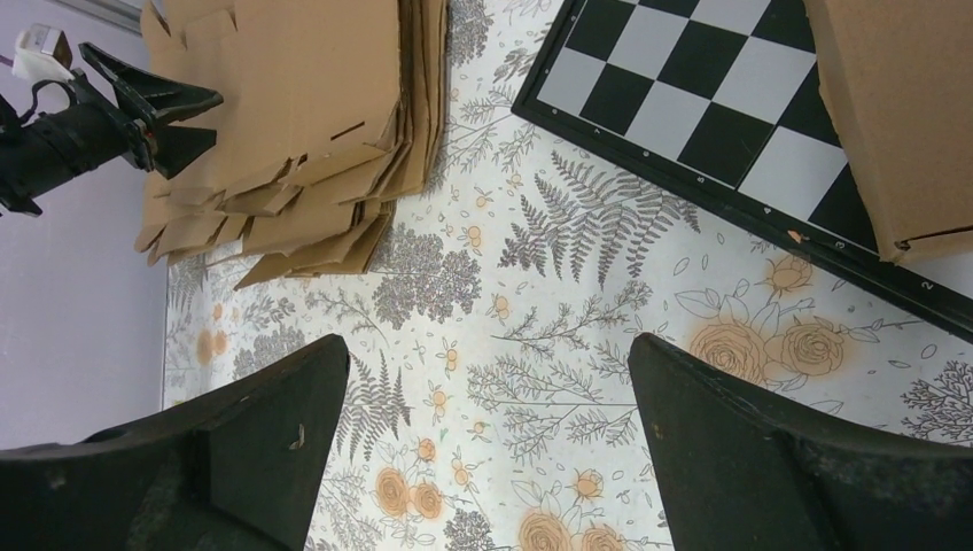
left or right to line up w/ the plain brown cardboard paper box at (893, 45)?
Right, as far as I can tell.

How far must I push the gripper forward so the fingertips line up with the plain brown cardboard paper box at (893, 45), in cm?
Looks like 9.9cm.

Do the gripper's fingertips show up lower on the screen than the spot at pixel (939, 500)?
No.

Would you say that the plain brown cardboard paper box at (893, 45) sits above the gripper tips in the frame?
Yes.

